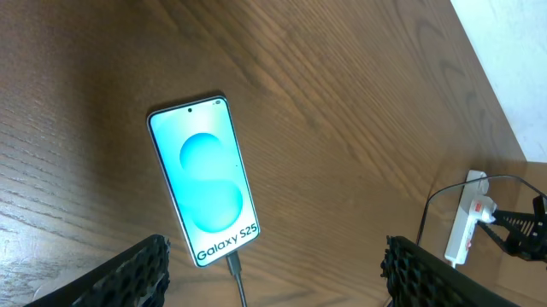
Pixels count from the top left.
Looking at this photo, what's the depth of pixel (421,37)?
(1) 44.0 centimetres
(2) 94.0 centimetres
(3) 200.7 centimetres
1

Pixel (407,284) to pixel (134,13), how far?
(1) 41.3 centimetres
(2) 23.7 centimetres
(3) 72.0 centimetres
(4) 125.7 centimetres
2

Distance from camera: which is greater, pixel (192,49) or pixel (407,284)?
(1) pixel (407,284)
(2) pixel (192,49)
2

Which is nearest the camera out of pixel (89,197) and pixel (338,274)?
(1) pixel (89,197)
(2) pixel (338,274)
1

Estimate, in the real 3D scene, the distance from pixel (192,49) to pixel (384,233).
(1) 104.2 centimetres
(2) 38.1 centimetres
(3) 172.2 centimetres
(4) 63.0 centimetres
2

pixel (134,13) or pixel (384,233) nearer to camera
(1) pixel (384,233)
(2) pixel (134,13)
2

